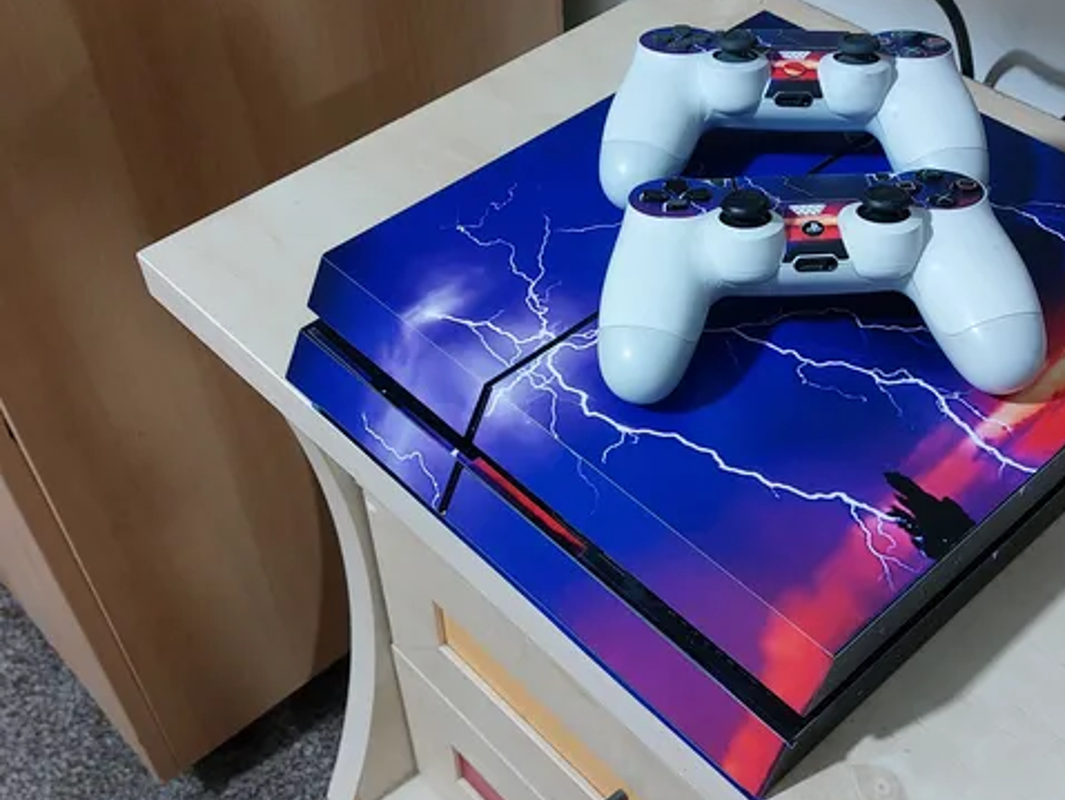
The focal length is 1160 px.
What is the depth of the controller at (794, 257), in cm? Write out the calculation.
Opposite edges: (599, 296), (1035, 285)
True size ≈ 16.2 cm
Size in the image = √((1035 - 599)² + (296 - 285)²) = 436 px
Distance from the camera = focal length × true size / size in the image = 1160 × 16.2 / 436 = 43.1 cm
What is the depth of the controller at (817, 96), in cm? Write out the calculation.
Opposite edges: (603, 129), (976, 105)
True size ≈ 16.5 cm
Size in the image = √((976 - 603)² + (129 - 105)²) = 374 px
Distance from the camera = focal length × true size / size in the image = 1160 × 16.5 / 374 = 51.2 cm
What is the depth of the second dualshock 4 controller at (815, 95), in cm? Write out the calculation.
Opposite edges: (600, 143), (983, 123)
True size ≈ 16.9 cm
Size in the image = √((983 - 600)² + (143 - 123)²) = 384 px
Distance from the camera = focal length × true size / size in the image = 1160 × 16.9 / 384 = 51.1 cm
